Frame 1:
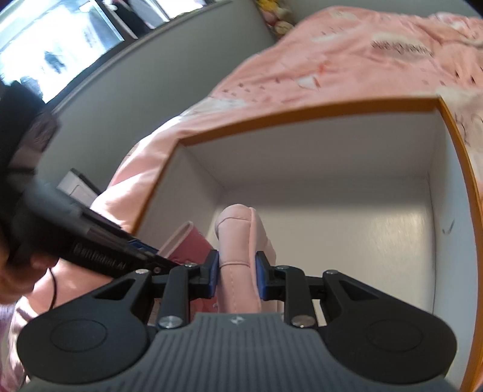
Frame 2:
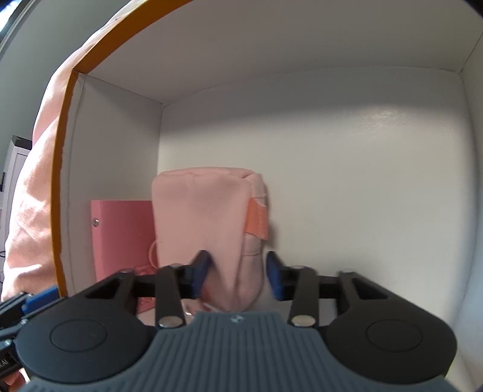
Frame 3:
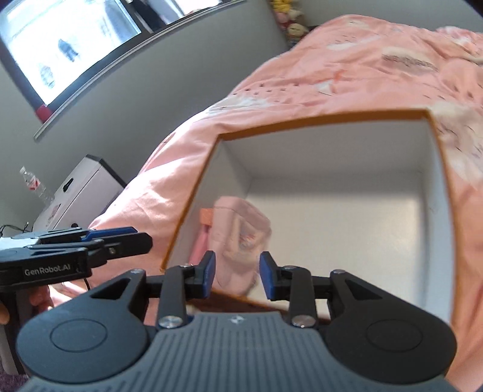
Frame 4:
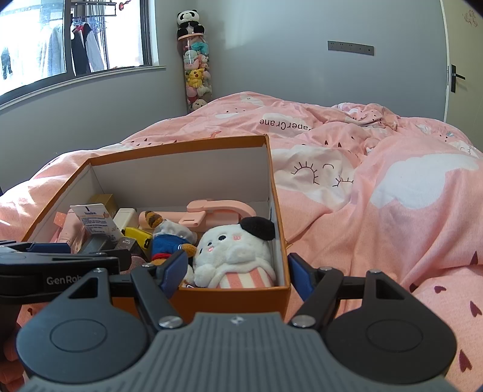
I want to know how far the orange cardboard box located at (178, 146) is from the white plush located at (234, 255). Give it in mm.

~186 mm

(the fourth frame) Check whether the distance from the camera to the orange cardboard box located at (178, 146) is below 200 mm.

no

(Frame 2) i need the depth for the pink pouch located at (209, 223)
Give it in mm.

~141 mm

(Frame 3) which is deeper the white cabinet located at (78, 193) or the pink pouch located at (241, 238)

the white cabinet

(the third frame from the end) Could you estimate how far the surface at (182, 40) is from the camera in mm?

~103 mm

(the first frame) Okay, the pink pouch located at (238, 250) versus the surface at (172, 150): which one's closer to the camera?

the pink pouch located at (238, 250)

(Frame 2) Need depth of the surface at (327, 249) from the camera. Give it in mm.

~141 mm

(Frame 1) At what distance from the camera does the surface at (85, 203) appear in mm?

~654 mm

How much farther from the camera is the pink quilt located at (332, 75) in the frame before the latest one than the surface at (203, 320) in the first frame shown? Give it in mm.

442 mm

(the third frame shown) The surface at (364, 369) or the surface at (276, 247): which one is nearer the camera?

the surface at (364, 369)

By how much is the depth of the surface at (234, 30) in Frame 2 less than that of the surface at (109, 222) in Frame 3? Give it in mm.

210 mm

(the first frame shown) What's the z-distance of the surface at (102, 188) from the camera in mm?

~1187 mm

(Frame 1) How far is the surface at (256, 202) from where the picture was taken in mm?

~312 mm

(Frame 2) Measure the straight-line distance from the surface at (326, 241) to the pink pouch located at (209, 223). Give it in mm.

~78 mm

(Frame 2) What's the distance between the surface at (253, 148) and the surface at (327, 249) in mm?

~90 mm

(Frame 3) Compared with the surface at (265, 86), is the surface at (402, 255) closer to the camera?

yes

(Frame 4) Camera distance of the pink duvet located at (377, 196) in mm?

~249 mm

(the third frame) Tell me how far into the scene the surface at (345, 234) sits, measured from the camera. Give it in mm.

~270 mm

